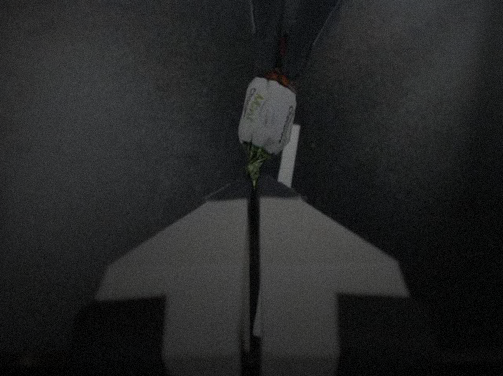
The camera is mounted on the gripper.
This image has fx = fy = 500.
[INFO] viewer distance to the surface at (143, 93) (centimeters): 35.3
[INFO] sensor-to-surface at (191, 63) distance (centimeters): 35.7
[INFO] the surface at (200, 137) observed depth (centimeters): 35.1
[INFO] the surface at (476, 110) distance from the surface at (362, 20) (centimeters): 10.6
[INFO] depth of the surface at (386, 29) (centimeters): 36.8
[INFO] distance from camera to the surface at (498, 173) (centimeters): 35.8
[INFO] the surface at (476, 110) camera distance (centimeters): 36.3
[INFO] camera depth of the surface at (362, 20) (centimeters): 36.8
